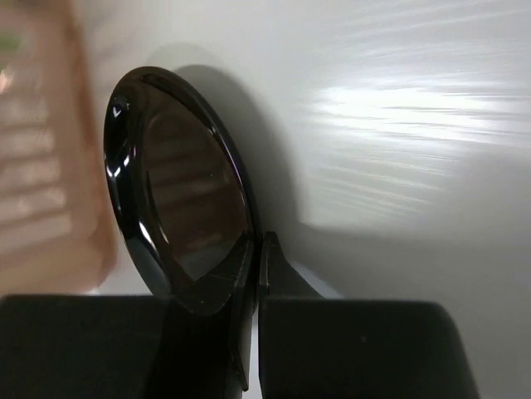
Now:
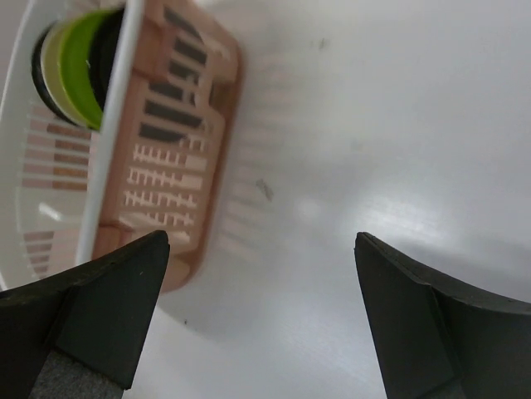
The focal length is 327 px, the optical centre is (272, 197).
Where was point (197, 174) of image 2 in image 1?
[31, 124]
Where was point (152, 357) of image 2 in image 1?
hidden
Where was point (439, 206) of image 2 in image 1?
[411, 66]
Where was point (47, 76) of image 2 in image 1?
out of view
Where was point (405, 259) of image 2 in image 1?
on the gripper
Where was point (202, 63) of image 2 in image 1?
out of view
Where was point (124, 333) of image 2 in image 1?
on the gripper
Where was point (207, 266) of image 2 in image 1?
[121, 249]
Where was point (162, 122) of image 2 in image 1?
out of view
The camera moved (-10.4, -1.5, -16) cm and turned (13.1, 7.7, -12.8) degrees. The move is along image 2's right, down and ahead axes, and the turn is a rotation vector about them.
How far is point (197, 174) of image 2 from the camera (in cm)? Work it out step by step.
Match in image 1: (31, 124)
Lens distortion: small
Without the rotation = (31, 124) rotated by (-13.1, -7.7, 12.8) degrees = (-15, 136)
Parallax in x = -15 - 197 = -212 px
Pixels from centre = -15 - 272 = -287 px
Depth = (focal length · move right - pixels from centre · move ahead) / parallax = (327 · (-10.4) - (-287) · (-16)) / (-212) = (-3400.8 - 4592) / (-212) = -7992.8 / (-212) = 37.7 cm
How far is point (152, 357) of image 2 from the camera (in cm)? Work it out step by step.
Match in image 1: hidden, so can't triangulate
Depth ≈ 46.9 cm
